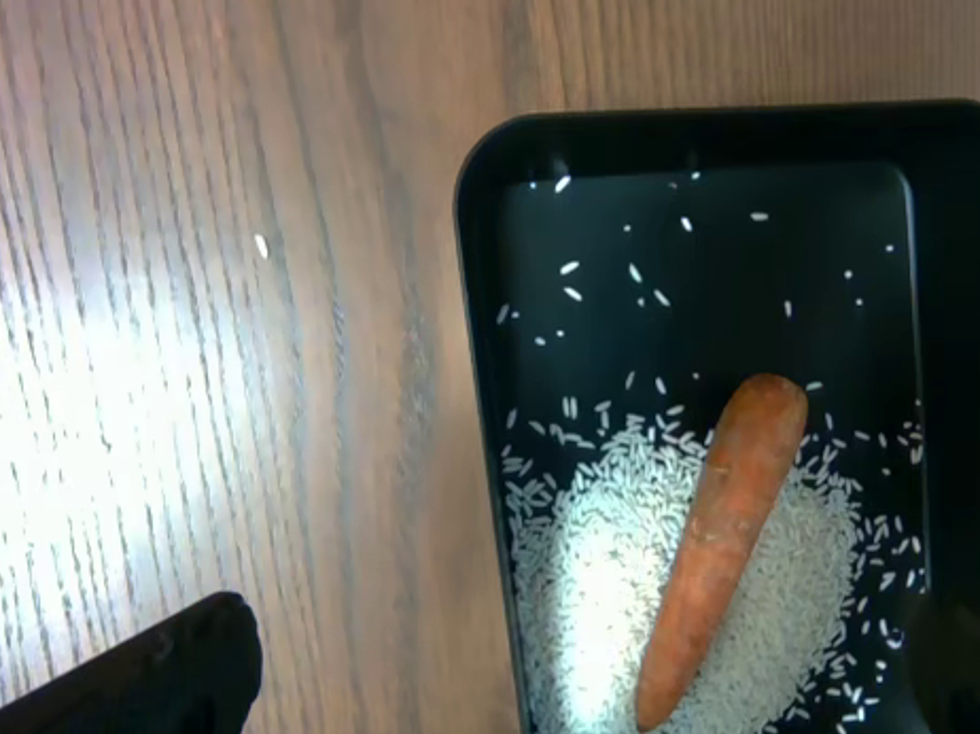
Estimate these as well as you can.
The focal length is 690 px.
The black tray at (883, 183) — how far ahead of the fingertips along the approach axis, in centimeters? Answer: 19 cm
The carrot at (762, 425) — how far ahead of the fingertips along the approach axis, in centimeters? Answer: 12 cm
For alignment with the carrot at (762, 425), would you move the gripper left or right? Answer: right
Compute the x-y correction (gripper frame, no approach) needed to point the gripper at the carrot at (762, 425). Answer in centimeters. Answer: 6 cm right / 4 cm down
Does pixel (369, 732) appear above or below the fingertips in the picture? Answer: below
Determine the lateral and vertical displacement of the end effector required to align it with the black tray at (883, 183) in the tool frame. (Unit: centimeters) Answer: 12 cm right / 3 cm up
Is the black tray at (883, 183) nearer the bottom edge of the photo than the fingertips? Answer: no
